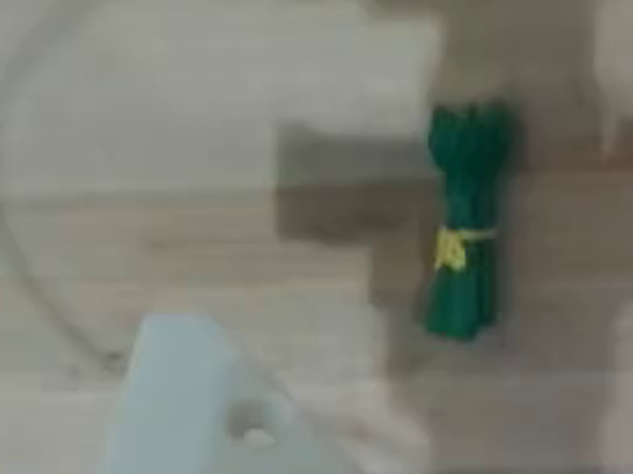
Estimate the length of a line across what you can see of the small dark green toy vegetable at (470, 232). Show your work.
Actual span ≈ 9.6 cm
Opposite edges: (468, 339), (473, 102)
Span in the image = √((473 - 468)² + (339 - 102)²) = 237 px
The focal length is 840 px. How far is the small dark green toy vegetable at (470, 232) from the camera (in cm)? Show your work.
Depth = focal length · actual span / span in the image = 840 · 9.6 / 237 = 34.0 cm
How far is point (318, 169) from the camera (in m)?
0.356
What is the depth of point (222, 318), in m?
0.369
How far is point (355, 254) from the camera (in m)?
0.362
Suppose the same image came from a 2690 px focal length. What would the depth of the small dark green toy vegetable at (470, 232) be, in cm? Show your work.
Depth = focal length · actual span / span in the image = 2690 · 9.6 / 237 = 109.0 cm
